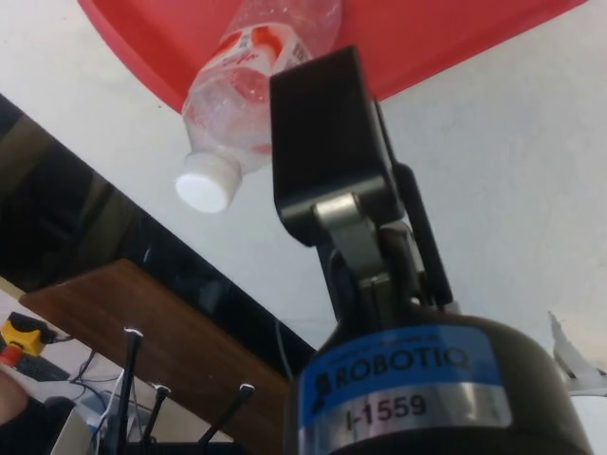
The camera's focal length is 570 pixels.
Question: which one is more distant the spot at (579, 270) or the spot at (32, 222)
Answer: the spot at (32, 222)

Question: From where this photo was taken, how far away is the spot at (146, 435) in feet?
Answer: about 4.0 feet

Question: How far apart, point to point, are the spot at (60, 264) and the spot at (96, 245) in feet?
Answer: about 0.3 feet

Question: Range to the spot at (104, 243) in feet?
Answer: about 5.0 feet

